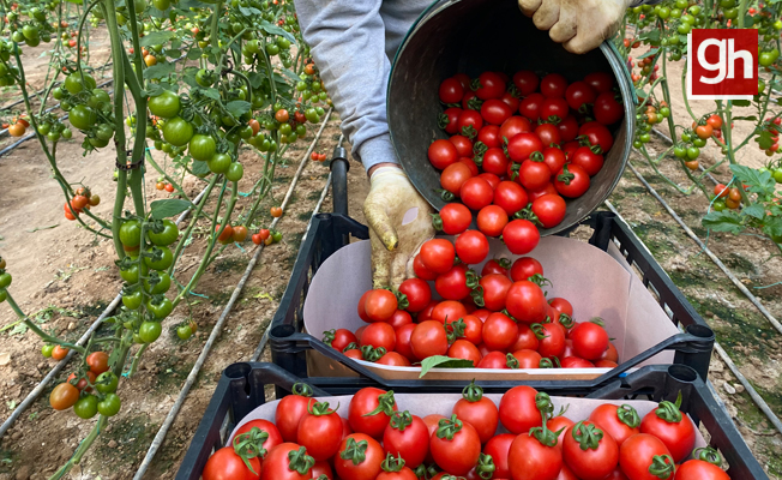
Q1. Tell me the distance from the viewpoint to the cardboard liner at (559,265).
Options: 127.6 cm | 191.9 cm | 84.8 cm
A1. 84.8 cm

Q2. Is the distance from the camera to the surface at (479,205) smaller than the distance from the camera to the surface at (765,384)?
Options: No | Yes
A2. Yes

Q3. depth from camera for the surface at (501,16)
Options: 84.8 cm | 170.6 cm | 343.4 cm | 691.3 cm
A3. 84.8 cm

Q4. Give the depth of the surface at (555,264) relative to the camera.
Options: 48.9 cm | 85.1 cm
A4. 85.1 cm

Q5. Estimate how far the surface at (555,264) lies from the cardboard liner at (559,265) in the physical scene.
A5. 0.4 cm.

